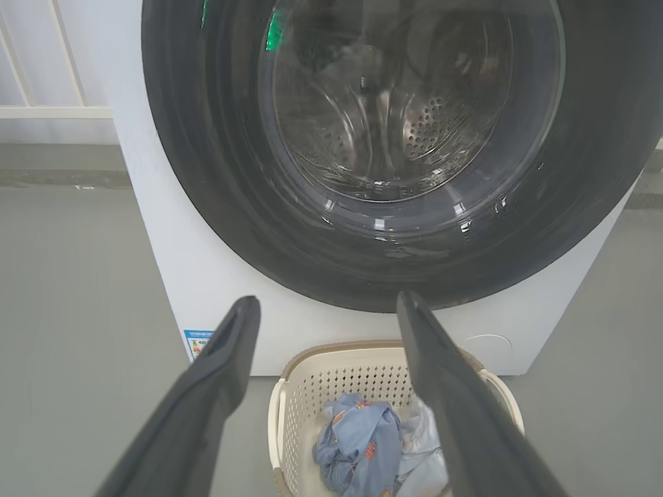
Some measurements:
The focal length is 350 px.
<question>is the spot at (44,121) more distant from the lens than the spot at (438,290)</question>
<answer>yes</answer>
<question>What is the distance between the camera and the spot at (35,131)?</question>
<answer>The spot at (35,131) appears at a camera distance of 1146 millimeters.</answer>
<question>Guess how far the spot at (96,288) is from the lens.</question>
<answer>The distance between the lens and the spot at (96,288) is 763 millimeters.</answer>
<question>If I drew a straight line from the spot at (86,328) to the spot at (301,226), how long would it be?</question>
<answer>The distance of the spot at (86,328) from the spot at (301,226) is about 545 millimeters.</answer>
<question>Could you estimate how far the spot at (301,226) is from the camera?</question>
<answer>The spot at (301,226) is at a depth of 400 millimeters.</answer>
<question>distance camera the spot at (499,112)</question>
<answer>Along the camera's viewing axis, the spot at (499,112) is 374 millimeters out.</answer>
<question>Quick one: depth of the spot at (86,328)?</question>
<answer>Seen from the camera, the spot at (86,328) lies at a depth of 673 millimeters.</answer>
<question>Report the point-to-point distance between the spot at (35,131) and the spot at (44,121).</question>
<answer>The Euclidean distance from the spot at (35,131) to the spot at (44,121) measures 58 millimeters.</answer>
